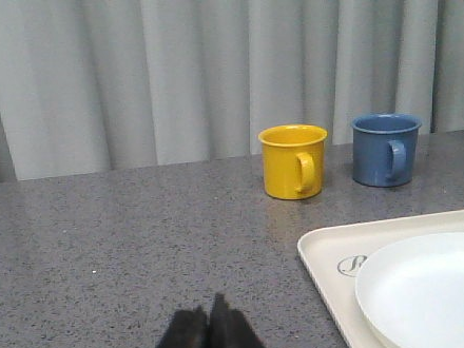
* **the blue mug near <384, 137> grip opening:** 6.6 cm
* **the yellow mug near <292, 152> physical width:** 6.6 cm
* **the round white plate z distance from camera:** 38.4 cm
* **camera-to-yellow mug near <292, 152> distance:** 55.2 cm
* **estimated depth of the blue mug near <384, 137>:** 56.4 cm
